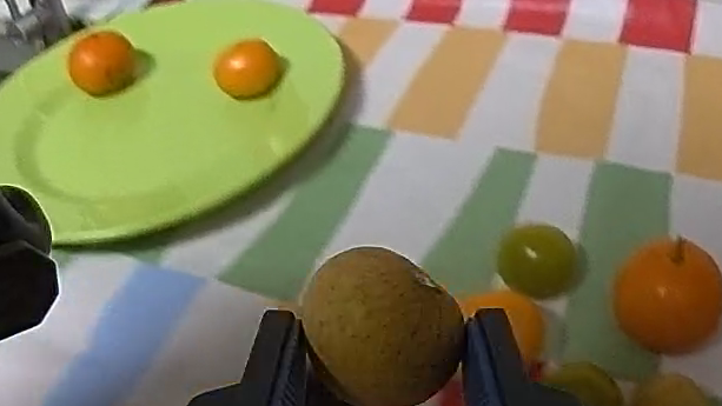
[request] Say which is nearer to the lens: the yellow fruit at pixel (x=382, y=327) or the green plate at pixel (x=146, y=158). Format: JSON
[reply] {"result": "yellow fruit"}
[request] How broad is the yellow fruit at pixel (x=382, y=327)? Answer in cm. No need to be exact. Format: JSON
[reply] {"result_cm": 3}
